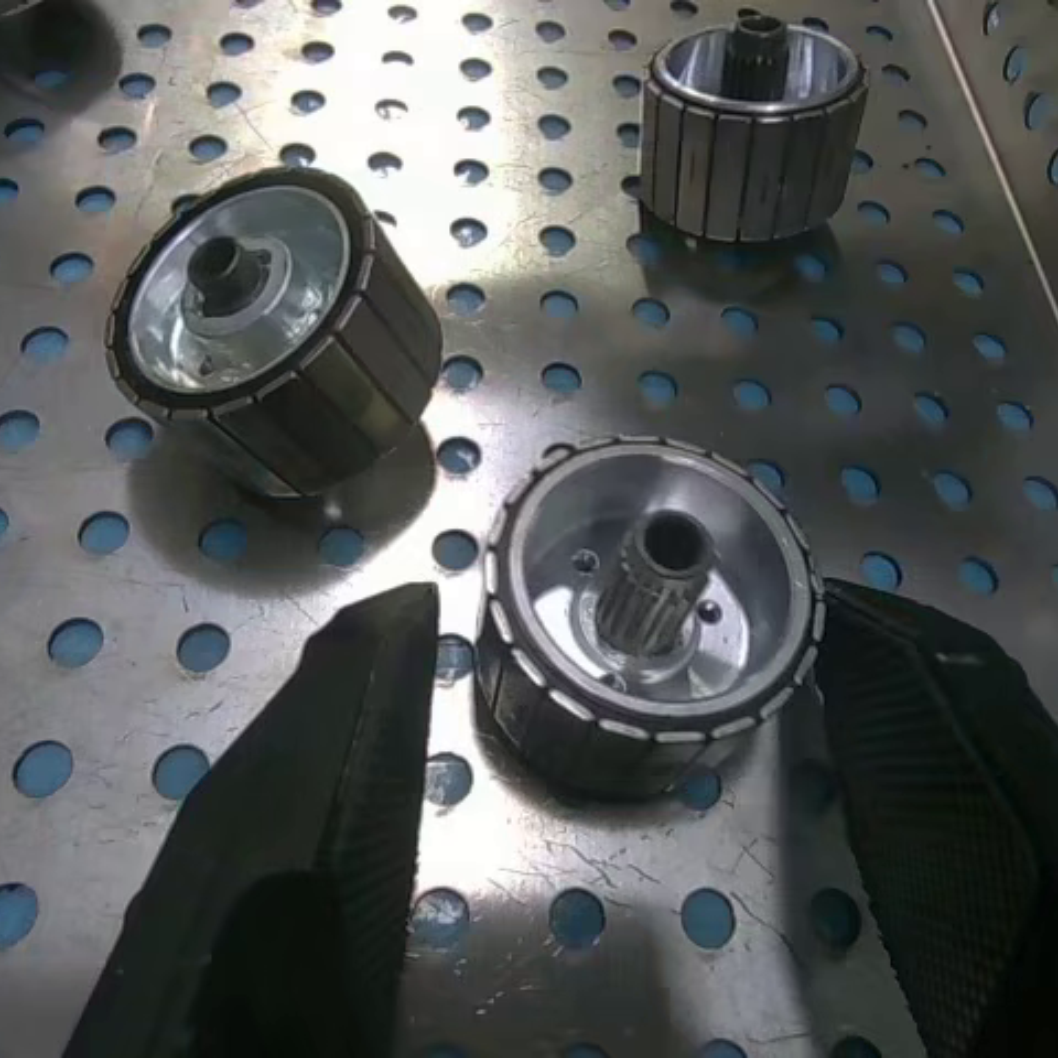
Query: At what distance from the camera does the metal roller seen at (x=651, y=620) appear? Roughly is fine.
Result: Roughly 10 cm from the viewpoint.
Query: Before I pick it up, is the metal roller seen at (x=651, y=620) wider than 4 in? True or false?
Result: false
